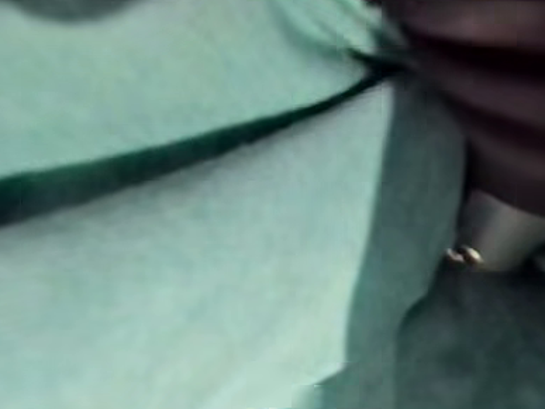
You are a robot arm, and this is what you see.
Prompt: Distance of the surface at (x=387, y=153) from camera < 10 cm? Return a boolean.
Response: True

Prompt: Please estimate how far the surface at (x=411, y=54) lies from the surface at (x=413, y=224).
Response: About 2.7 cm.

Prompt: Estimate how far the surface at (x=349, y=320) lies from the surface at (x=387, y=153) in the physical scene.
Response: About 2.8 cm.

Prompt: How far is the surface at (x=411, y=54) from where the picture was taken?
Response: About 6.1 cm.

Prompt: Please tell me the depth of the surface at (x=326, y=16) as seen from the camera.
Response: About 6.0 cm.

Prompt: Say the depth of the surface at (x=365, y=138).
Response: About 6.2 cm.

